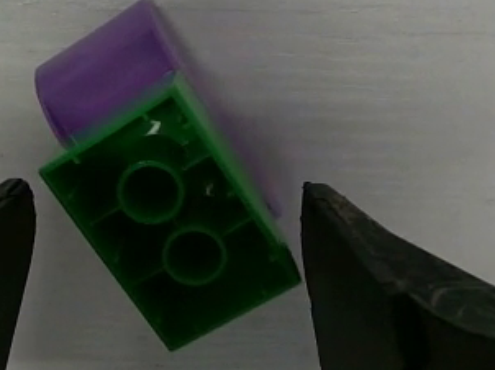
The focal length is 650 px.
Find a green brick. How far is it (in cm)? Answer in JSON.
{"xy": [176, 249], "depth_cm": 13.0}
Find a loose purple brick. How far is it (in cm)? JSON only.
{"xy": [105, 69], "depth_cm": 14.0}
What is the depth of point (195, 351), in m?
0.181
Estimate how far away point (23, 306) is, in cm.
17.9
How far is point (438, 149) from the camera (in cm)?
16.4
